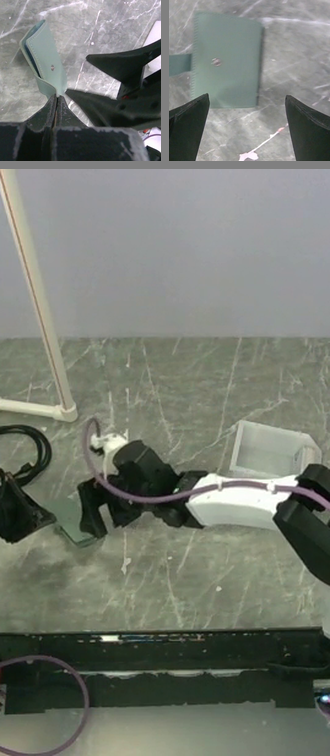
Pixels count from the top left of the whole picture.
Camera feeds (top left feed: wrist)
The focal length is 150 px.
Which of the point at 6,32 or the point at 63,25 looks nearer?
the point at 6,32

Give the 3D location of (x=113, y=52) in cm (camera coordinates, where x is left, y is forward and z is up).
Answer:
(-7.7, 35.5, 6.6)

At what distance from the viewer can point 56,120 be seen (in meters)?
0.083

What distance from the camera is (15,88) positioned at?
21.0cm

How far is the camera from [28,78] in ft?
0.724

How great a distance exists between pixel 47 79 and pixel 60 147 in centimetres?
15.2

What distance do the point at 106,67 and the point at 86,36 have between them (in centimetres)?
7.3

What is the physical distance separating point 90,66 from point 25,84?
14.6 cm

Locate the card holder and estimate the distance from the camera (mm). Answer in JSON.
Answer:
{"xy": [45, 55], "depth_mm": 177}

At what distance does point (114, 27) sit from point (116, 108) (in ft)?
0.727

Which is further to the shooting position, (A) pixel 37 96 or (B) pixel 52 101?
(A) pixel 37 96

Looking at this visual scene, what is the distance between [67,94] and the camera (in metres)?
0.201

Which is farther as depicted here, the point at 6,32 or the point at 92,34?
the point at 92,34

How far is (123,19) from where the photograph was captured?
1.115 ft

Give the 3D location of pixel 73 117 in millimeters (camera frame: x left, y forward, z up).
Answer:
(5, 89, -23)

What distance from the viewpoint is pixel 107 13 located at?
29.7cm

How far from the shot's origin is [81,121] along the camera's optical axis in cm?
8.2

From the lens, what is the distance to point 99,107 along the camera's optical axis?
0.186m
